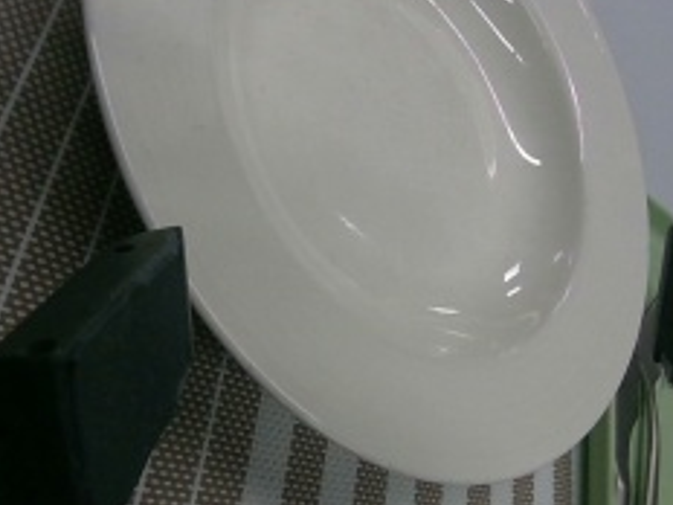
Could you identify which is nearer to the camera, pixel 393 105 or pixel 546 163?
pixel 393 105

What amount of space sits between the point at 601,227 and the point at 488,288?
0.056 metres

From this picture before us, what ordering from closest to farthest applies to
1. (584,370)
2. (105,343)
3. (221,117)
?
(105,343) → (221,117) → (584,370)

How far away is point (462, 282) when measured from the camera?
204 millimetres

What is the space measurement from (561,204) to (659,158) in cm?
16.4

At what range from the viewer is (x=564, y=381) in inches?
7.61

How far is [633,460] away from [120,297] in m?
0.247

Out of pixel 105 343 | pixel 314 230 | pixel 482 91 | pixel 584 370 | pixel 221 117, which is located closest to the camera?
pixel 105 343

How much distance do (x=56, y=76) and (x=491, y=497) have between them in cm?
17.6

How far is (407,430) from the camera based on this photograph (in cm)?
14.6

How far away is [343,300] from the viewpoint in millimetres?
160

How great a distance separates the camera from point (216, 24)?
14.6cm

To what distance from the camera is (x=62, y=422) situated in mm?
63

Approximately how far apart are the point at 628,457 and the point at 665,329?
18.0cm

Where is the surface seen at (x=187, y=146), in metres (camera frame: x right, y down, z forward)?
(-0.029, -0.021, 0.126)

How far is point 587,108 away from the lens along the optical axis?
243 millimetres

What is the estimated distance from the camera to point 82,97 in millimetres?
146

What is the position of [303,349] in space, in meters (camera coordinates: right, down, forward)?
(-0.007, 0.020, 0.133)

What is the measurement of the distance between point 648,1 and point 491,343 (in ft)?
1.042

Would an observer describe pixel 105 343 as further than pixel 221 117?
No

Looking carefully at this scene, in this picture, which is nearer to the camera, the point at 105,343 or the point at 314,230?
the point at 105,343

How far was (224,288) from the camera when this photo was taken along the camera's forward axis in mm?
123

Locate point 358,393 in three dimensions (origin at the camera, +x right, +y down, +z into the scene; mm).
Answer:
(5, 31, 141)
